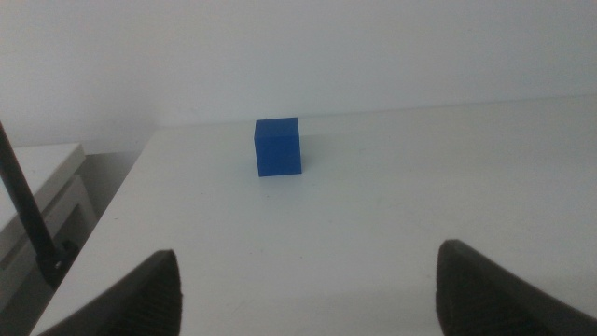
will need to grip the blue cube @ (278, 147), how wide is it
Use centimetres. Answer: 4.9
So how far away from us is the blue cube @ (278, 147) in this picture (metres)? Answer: 0.472
